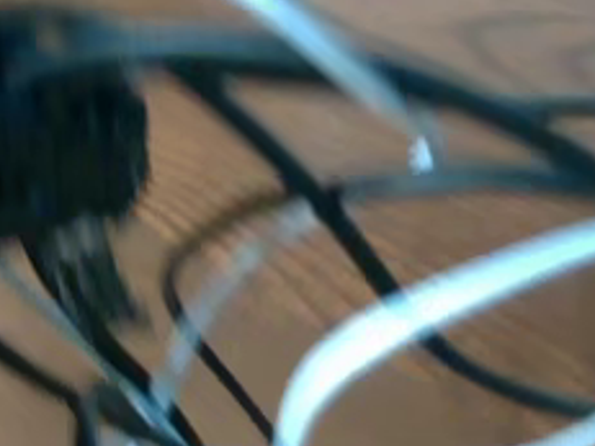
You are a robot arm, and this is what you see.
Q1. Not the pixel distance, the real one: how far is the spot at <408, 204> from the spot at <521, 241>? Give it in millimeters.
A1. 82

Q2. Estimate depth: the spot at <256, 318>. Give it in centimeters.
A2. 52.2

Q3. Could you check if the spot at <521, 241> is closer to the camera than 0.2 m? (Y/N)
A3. N.

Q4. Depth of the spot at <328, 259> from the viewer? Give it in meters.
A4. 0.531

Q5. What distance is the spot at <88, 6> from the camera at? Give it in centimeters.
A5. 85.9

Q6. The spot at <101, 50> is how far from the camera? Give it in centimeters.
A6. 13.1

